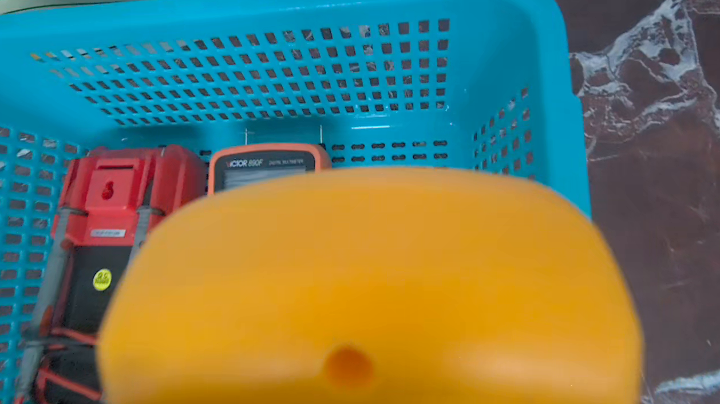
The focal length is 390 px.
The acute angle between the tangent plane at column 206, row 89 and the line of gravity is 11°.
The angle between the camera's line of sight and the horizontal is 77°.
